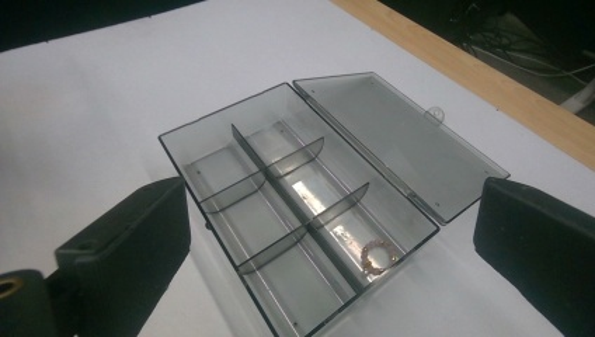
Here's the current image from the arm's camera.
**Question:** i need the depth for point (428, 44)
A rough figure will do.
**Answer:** Roughly 18 inches.

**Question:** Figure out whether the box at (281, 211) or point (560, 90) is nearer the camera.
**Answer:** I'd say the box at (281, 211).

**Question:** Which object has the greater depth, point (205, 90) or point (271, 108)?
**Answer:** Point (205, 90) is deeper.

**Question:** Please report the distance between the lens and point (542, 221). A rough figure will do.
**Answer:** 3 inches from the camera.

